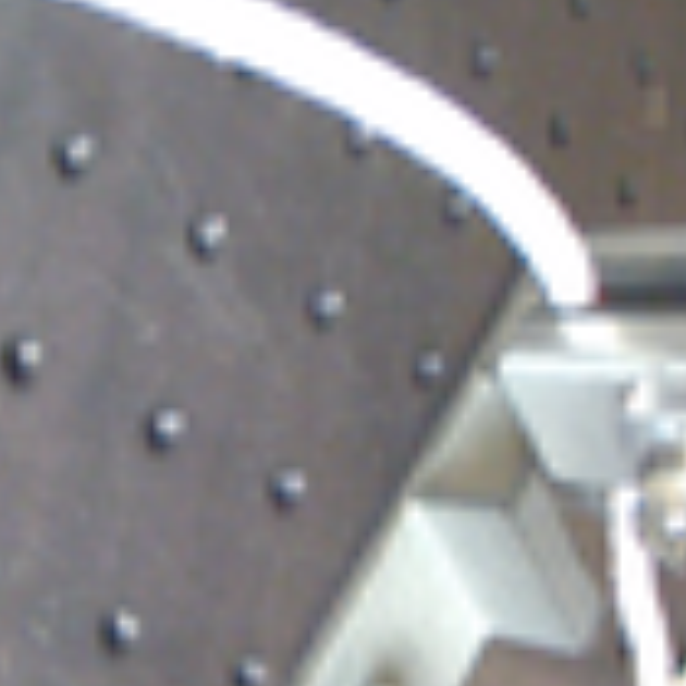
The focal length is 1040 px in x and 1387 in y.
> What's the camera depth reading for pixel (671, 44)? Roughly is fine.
248 mm
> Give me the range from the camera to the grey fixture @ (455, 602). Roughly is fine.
194 mm
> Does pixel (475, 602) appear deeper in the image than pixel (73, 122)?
yes
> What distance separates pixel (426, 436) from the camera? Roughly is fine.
195 mm
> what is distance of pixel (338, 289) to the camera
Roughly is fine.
183 mm
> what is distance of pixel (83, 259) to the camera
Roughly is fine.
154 mm
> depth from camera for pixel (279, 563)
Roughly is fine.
175 mm
